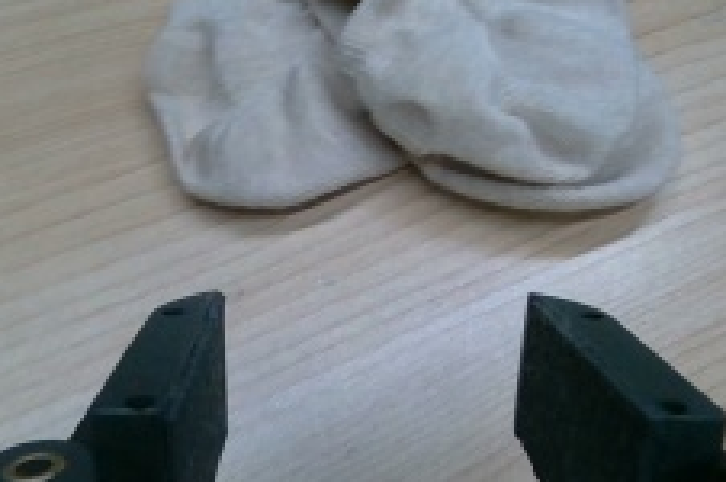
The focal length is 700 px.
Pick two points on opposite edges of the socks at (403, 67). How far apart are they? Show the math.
Real size ~ 12.8 cm
Opposite edges: (146, 67), (644, 67)
Size in the image = 644 - 146 = 498 px
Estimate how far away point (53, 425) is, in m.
0.144
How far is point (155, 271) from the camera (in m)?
0.164
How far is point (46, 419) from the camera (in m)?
0.145
